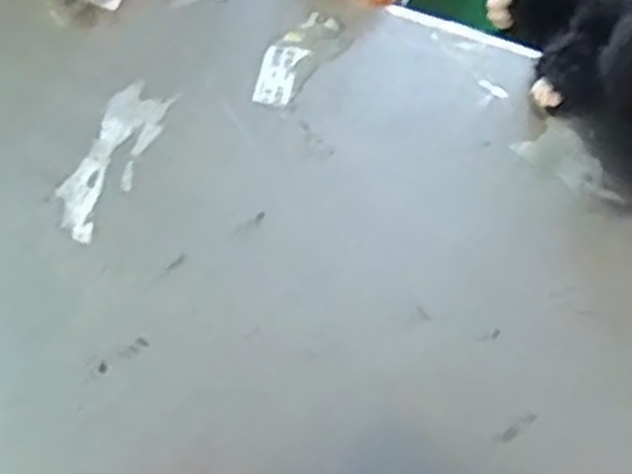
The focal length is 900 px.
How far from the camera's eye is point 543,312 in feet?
1.12

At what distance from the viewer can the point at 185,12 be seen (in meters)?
0.38

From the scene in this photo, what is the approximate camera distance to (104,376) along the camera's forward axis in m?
0.35

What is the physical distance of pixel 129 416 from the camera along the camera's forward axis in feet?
1.14

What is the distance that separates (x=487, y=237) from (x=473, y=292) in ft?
0.07

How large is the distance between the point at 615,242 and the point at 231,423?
166mm

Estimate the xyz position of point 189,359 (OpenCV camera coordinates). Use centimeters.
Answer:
(-4.9, 4.8, 35.3)

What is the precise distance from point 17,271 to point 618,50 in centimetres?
24.8

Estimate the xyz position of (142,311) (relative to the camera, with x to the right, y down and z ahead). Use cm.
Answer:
(-6.7, 2.9, 35.6)

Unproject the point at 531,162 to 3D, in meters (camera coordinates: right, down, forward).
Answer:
(0.087, -0.030, 0.356)

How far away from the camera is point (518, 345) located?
34.1 centimetres

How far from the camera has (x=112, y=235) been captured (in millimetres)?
363

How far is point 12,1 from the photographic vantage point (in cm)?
39.3

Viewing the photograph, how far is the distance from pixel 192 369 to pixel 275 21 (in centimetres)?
14.8

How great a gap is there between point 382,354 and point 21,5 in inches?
8.48

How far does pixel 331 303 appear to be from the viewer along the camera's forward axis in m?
0.35

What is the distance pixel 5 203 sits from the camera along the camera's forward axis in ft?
1.21

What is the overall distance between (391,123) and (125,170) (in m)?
0.11
